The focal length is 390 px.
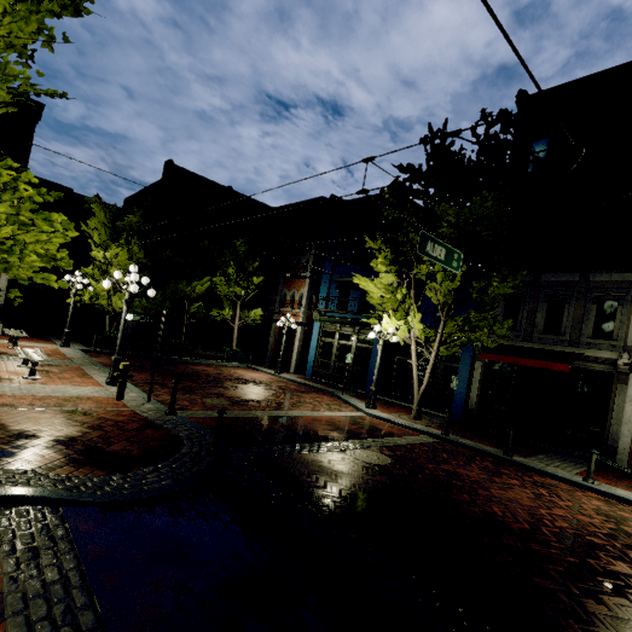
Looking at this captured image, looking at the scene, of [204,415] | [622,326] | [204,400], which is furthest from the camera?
[622,326]

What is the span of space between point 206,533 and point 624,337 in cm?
1490

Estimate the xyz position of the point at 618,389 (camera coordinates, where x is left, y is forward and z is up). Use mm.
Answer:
(-10272, 12991, -2521)

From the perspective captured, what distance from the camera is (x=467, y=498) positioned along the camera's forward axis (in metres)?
7.33

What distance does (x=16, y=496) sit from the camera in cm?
443

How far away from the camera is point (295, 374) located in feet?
81.8

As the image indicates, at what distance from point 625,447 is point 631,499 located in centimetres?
458

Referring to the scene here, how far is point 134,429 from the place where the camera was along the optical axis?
789 cm

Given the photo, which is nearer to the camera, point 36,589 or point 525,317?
point 36,589

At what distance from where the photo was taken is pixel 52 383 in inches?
416

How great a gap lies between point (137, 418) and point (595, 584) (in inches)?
338

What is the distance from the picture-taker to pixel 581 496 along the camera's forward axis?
8804 millimetres

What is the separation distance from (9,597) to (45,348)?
16862mm

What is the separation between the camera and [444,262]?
8.36m

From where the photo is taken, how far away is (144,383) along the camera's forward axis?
530 inches

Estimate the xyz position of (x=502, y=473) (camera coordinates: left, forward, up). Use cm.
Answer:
(-475, 965, -402)

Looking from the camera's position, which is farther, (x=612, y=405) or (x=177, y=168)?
(x=177, y=168)

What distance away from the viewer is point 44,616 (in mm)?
2949

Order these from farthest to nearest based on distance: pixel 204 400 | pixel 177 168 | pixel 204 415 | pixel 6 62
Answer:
pixel 177 168 → pixel 204 400 → pixel 204 415 → pixel 6 62

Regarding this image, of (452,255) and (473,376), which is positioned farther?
(473,376)

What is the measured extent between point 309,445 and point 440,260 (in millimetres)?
5193

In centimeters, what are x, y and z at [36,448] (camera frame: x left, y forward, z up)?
(434, 592, -208)

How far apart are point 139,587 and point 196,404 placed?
8401 mm
